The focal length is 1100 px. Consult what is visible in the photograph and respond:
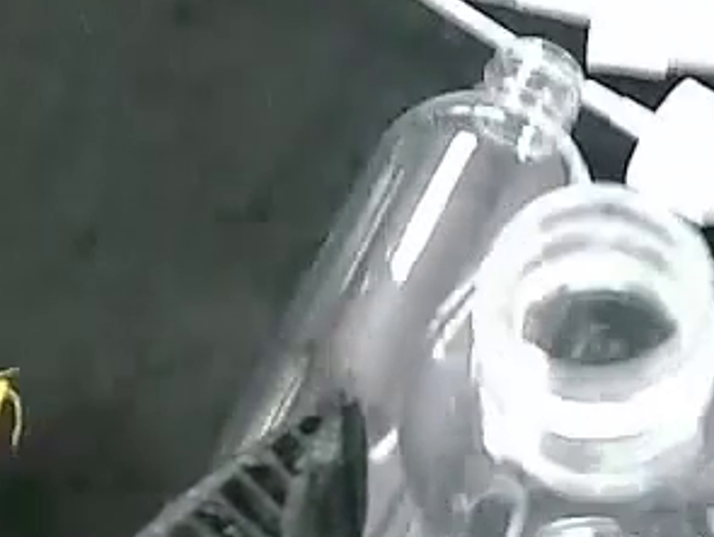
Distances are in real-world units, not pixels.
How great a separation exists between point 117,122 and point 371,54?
58 millimetres

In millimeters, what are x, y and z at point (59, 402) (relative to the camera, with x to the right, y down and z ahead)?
(-57, 26, 220)

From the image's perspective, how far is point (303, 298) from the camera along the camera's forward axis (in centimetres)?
20.8

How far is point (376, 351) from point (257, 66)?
9.7cm

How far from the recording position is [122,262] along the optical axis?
23.3 cm

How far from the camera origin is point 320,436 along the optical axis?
0.12m

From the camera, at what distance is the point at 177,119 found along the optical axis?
0.816 feet

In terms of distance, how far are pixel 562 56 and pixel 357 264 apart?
62 millimetres

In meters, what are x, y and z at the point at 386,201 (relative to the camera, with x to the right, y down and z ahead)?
(0.005, -0.012, 0.192)

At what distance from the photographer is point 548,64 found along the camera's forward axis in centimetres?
20.9

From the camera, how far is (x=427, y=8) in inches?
9.81

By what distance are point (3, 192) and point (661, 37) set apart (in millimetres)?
144

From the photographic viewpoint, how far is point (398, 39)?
24.6cm

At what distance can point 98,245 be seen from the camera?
0.777 feet

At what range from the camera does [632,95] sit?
22.4cm

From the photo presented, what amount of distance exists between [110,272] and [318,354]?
6.7cm

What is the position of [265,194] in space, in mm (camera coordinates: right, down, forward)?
(-19, -15, 234)

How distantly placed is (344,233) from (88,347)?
2.39 inches
